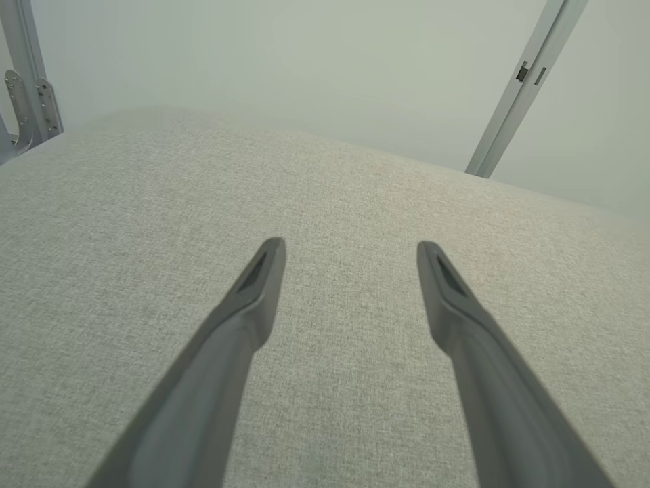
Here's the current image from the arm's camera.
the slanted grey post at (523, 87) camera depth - 58.0 cm
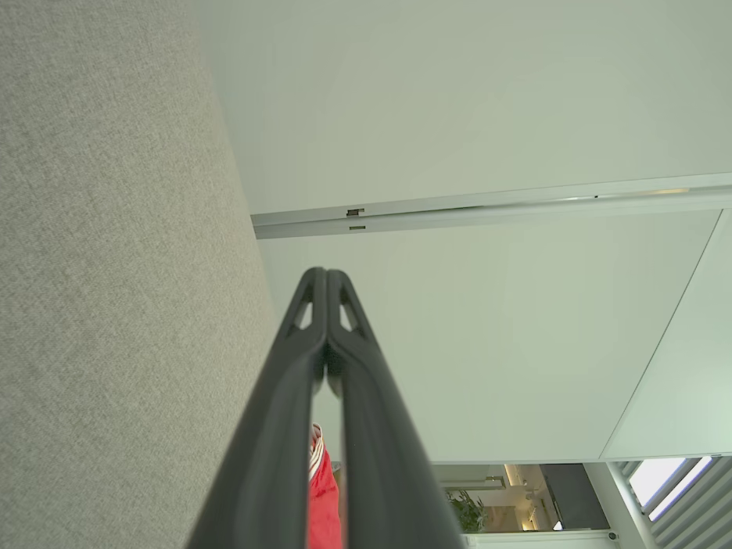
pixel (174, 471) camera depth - 23.4 cm
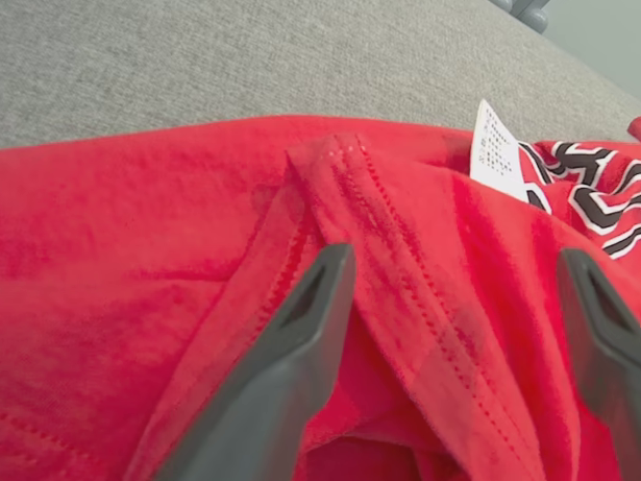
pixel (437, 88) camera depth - 23.0 cm
